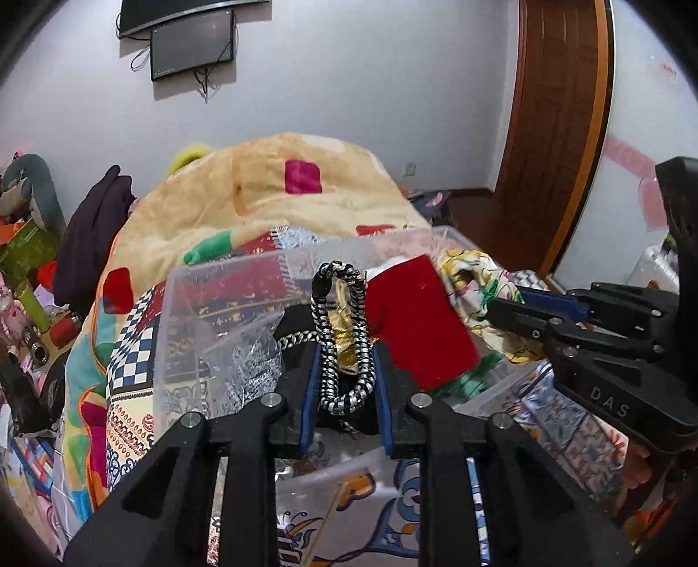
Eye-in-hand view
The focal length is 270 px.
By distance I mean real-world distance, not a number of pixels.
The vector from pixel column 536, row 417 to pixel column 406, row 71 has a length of one hundred sixty-six centimetres.
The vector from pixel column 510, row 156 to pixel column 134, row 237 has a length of two hundred twenty-nine centimetres.
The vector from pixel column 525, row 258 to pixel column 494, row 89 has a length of one hundred twenty-seven centimetres.
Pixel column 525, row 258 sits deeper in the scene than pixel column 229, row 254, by one hundred two centimetres.
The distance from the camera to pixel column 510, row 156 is one hundred sixty-five centimetres.
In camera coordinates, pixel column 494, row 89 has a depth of one hundred thirty-seven centimetres.
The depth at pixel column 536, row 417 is sixteen centimetres.
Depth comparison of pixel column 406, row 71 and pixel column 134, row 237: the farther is pixel column 406, row 71.
